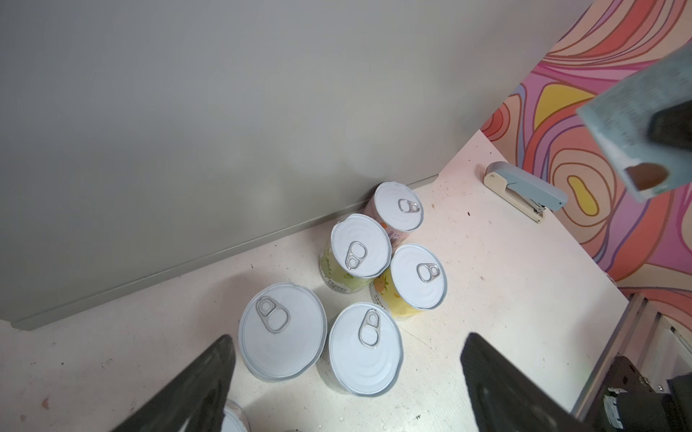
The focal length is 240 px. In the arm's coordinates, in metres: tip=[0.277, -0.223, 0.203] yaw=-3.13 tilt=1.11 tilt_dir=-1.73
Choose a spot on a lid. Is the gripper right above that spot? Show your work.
Lid: pixel (282, 332)
Where the gripper would land: (293, 375)
Error right in the picture ≈ -0.013 m
Error up in the picture ≈ 0.030 m
Picture right, in the arm's axes = (cos(yaw), sin(yaw)) = (cos(-3.13), sin(-3.13)) = (-1.000, -0.012)
Picture up, in the arm's axes = (-sin(yaw), cos(yaw)) = (0.012, -1.000)
Move = error right × picture right + error up × picture up = -0.013 × (-1.000, -0.012) + 0.030 × (0.012, -1.000) = (0.013, -0.030) m
New position = tip + move = (0.277, -0.223) + (0.013, -0.030) = (0.290, -0.253) m
Distance to move = √(0.013² + (-0.030)²) = 0.033 m
Lined up (within 0.02 m)? 0.033 ≥ 0.02, so no
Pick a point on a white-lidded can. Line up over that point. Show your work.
White-lidded can: pixel (395, 207)
Where the gripper would land: (293, 375)
Error right in the picture ≈ 0.112 m
Error up in the picture ≈ 0.179 m
Picture right, in the arm's axes = (cos(yaw), sin(yaw)) = (cos(-3.13), sin(-3.13)) = (-1.000, -0.012)
Picture up, in the arm's axes = (-sin(yaw), cos(yaw)) = (0.012, -1.000)
Move = error right × picture right + error up × picture up = 0.112 × (-1.000, -0.012) + 0.179 × (0.012, -1.000) = (-0.110, -0.180) m
New position = tip + move = (0.277, -0.223) + (-0.110, -0.180) = (0.167, -0.403) m
Distance to move = √((-0.110)² + (-0.180)²) = 0.211 m
Lined up before moving (within 0.02 m)? 0.211 ≥ 0.02, so no
